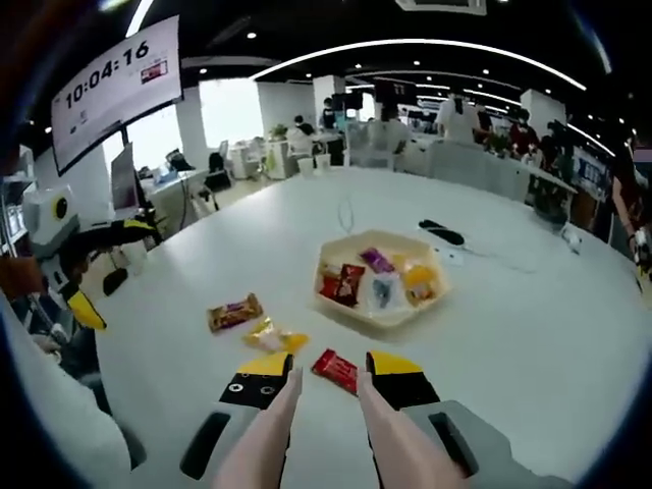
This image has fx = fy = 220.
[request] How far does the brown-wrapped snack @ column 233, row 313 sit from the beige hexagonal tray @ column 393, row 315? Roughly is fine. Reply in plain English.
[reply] A straight line from the beige hexagonal tray @ column 393, row 315 to the brown-wrapped snack @ column 233, row 313 would be 22 cm long.
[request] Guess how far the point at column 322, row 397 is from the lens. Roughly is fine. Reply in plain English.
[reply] Looking through the camera, the point at column 322, row 397 is about 19 cm away.
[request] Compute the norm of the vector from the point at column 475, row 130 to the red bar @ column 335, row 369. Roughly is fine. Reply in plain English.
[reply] Taking depth into account, the point at column 475, row 130 and the red bar @ column 335, row 369 are 249 cm apart.
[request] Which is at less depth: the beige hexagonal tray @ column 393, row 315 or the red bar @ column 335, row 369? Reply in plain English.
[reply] Of the beige hexagonal tray @ column 393, row 315 and the red bar @ column 335, row 369, the one in front from the camera's view is the red bar.
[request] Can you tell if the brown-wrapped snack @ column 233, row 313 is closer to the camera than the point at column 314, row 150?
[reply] yes
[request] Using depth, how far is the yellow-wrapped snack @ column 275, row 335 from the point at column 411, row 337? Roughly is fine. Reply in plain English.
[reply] The vector from the yellow-wrapped snack @ column 275, row 335 to the point at column 411, row 337 has a length of 17 cm.
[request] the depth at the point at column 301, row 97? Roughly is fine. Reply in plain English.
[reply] The point at column 301, row 97 appears at a camera distance of 533 cm.
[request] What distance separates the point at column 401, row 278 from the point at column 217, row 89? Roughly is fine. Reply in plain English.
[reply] Straight-line distance, the point at column 401, row 278 to the point at column 217, row 89: 570 cm.
